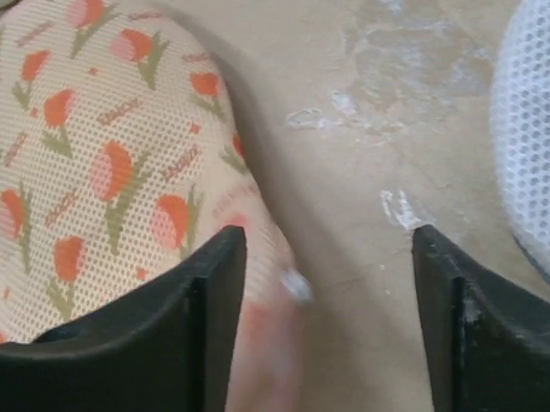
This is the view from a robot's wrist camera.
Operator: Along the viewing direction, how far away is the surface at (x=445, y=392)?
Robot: 0.108 m
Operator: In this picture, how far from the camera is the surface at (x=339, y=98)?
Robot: 0.282 m
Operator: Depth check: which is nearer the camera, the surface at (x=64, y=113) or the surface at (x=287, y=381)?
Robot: the surface at (x=287, y=381)
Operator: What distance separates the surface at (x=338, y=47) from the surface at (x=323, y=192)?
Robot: 0.090 m
